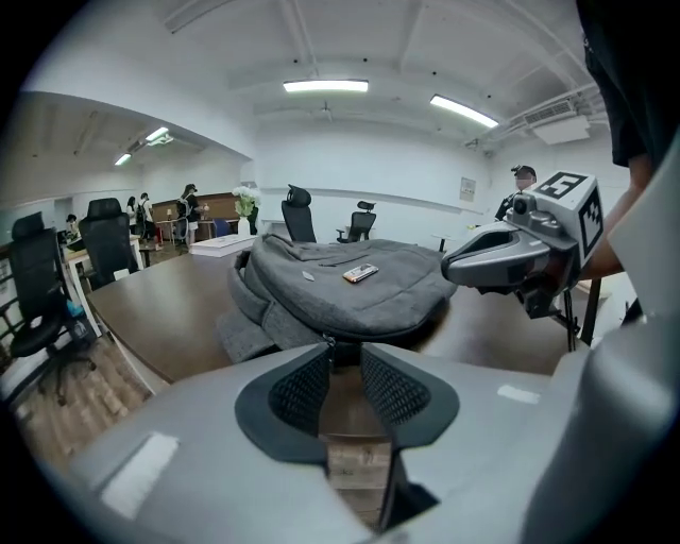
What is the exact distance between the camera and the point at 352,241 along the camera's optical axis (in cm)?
281.2

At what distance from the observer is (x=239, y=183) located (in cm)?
312.0

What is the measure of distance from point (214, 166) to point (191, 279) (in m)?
4.55

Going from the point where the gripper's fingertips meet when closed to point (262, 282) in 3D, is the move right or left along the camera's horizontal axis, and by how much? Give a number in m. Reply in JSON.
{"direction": "left", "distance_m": 0.100}

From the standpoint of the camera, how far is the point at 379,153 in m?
2.90

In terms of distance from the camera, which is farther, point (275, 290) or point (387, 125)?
point (387, 125)

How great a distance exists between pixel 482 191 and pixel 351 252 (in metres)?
4.76

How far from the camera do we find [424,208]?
327.6 cm

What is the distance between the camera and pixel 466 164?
2.84m

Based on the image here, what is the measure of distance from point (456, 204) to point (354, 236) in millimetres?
2707

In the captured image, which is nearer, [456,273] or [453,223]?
[456,273]

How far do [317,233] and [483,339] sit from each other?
11.545 ft

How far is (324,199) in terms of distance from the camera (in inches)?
129.55

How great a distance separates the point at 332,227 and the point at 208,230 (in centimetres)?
337.1

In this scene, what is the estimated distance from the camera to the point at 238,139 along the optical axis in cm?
228.7

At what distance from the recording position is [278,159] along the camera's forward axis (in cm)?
298.8

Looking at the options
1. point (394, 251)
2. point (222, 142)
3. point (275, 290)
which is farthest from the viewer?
point (222, 142)

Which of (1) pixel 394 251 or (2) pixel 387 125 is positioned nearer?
(1) pixel 394 251

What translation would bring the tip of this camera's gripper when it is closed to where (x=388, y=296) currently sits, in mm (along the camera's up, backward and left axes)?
(10, -126, -63)

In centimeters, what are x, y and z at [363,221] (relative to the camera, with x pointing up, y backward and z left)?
(80.7, -269.3, -38.5)

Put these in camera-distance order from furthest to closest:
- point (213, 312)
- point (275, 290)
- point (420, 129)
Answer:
1. point (420, 129)
2. point (213, 312)
3. point (275, 290)

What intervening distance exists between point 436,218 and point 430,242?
589 mm

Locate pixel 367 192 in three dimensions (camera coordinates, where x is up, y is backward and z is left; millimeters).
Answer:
(1612, -3221, -545)

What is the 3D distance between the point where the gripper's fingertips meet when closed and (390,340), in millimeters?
69

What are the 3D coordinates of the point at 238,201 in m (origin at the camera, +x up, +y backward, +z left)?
(0.334, -0.687, 0.514)

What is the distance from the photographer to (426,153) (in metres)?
2.84

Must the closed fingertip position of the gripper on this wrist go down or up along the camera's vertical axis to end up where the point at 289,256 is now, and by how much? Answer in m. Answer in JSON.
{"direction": "up", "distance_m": 0.077}
